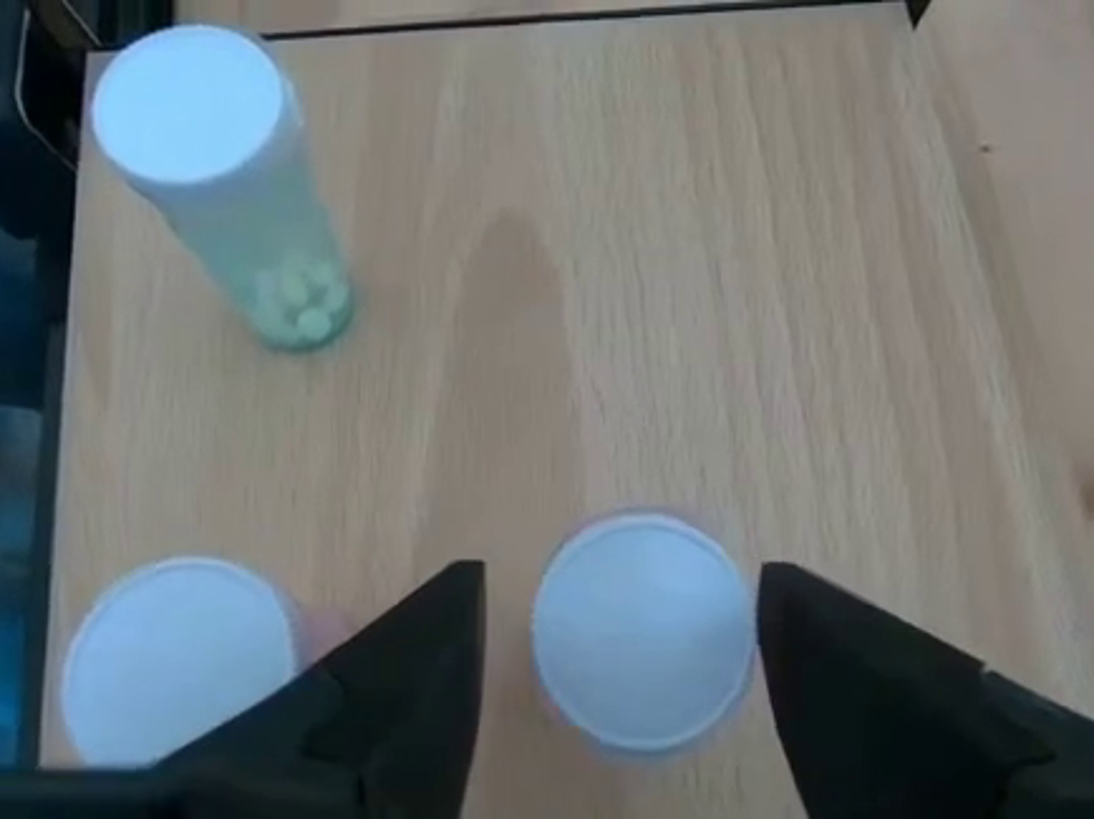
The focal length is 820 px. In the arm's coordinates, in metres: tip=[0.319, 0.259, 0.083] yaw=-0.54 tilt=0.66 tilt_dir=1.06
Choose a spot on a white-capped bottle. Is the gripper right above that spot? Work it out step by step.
White-capped bottle: at (641, 628)
Spot straight below the gripper: (635, 589)
Offset right in the picture ≈ -0.001 m
Offset up in the picture ≈ -0.006 m
Picture right, in the arm's axes = (cos(yaw), sin(yaw)) = (cos(-0.54), sin(-0.54)) = (0.858, -0.514)
Picture up, in the arm's axes = (-sin(yaw), cos(yaw)) = (0.514, 0.858)
Move = offset right · picture right + offset up · picture up = -0.001 · (0.858, -0.514) + (-0.006) · (0.514, 0.858) = (-0.004, -0.005) m
Target = tip + move = (0.319, 0.259) + (-0.004, -0.005) = (0.315, 0.254) m
Distance to move = √((-0.004)² + (-0.005)²) = 0.006 m
Lined up (within 0.02 m)? 0.006 < 0.02, so yes
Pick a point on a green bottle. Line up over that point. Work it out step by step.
Green bottle: at (228, 172)
Spot straight below the gripper: (635, 589)
Offset right in the picture ≈ -0.055 m
Offset up in the picture ≈ 0.055 m
Picture right, in the arm's axes = (cos(yaw), sin(yaw)) = (cos(-0.54), sin(-0.54)) = (0.858, -0.514)
Picture up, in the arm's axes = (-sin(yaw), cos(yaw)) = (0.514, 0.858)
Move = offset right · picture right + offset up · picture up = -0.055 · (0.858, -0.514) + 0.055 · (0.514, 0.858) = (-0.019, 0.075) m
Target = tip + move = (0.319, 0.259) + (-0.019, 0.075) = (0.300, 0.334) m
Distance to move = √((-0.019)² + 0.075²) = 0.077 m
Lined up already (within 0.02 m)? 0.077 ≥ 0.02, so no
